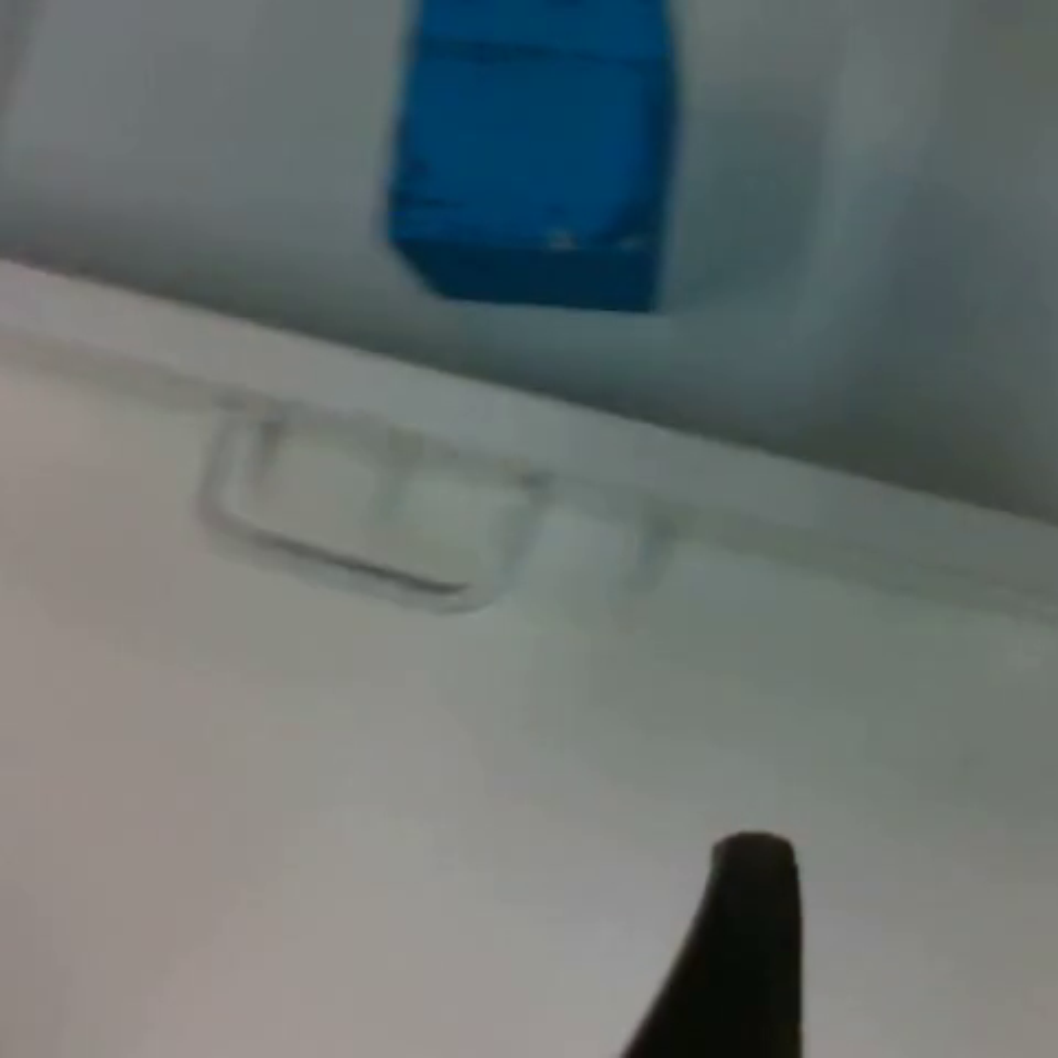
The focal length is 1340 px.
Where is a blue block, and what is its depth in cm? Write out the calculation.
Position in the image: (534, 150)
Endpoints: (394, 138), (671, 158)
Span in the image = √((671 − 394)² + (158 − 138)²) = 278 px
Physical span ≈ 5.3 cm
Depth = focal length × physical span ÷ span in the image = 1340 × 5.3 ÷ 278 = 25.5 cm
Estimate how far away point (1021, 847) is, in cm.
29.6
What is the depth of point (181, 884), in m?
0.300
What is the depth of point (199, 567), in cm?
31.1
